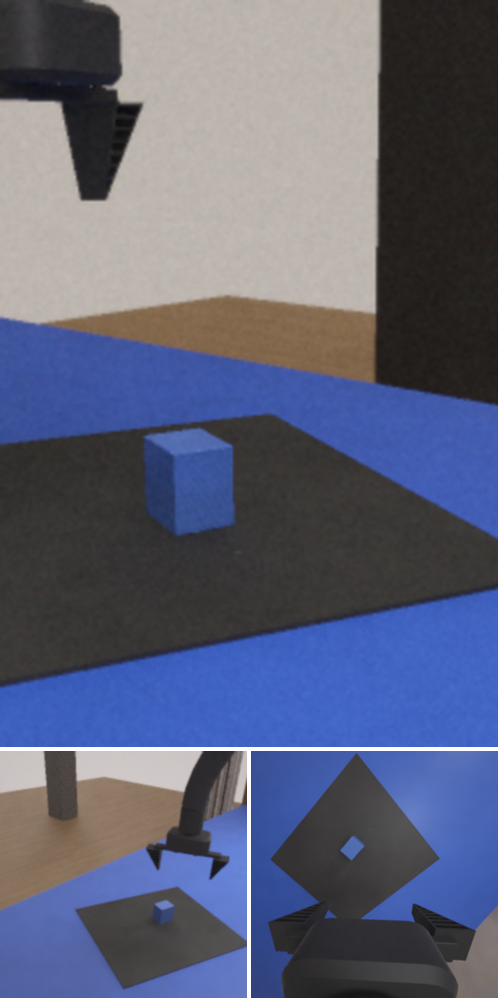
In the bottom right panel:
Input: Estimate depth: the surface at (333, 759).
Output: Looks like 19.5 cm.
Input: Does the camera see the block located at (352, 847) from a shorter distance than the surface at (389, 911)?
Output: Yes.
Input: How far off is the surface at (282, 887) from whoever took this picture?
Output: The camera is 27.8 cm from the surface at (282, 887).
